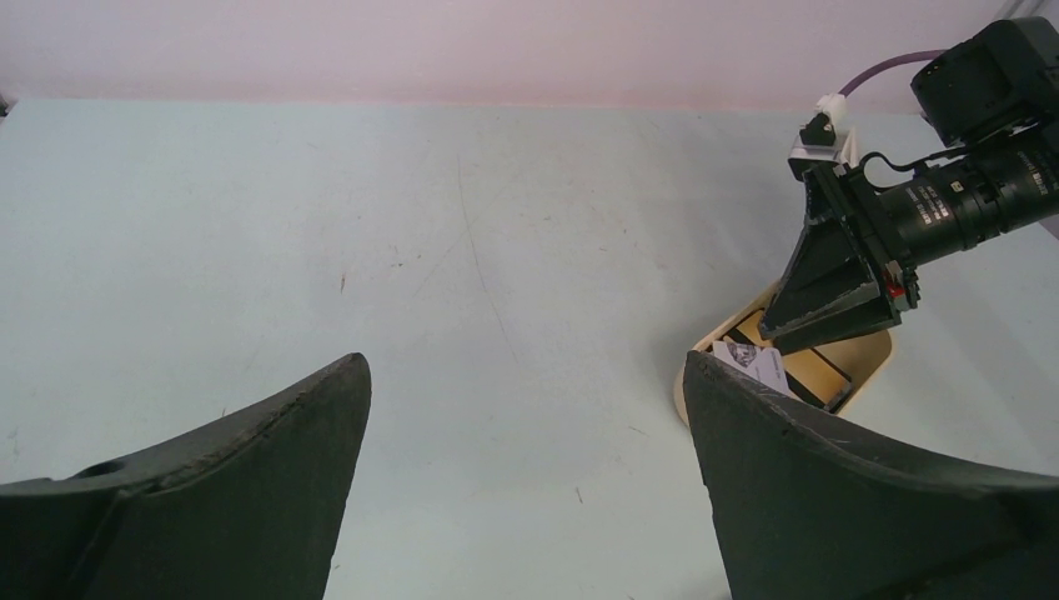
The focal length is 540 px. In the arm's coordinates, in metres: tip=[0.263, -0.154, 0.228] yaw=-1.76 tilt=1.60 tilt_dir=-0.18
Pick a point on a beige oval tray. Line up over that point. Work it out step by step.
Beige oval tray: pixel (858, 355)
Going straight down, the gripper lands at: (477, 577)
Gap right in the picture ≈ 0.294 m
Gap up in the picture ≈ 0.165 m
Picture right, in the arm's axes = (cos(yaw), sin(yaw)) = (cos(-1.76), sin(-1.76)) = (-0.188, -0.982)
Picture up, in the arm's axes = (-sin(yaw), cos(yaw)) = (0.982, -0.188)
Move = gap right × picture right + gap up × picture up = 0.294 × (-0.188, -0.982) + 0.165 × (0.982, -0.188) = (0.107, -0.320) m
New position = tip + move = (0.263, -0.154) + (0.107, -0.320) = (0.370, -0.474) m
Length of the move = √(0.107² + (-0.320)²) = 0.337 m
Lined up before moving (within 0.02 m)? 0.337 ≥ 0.02, so no
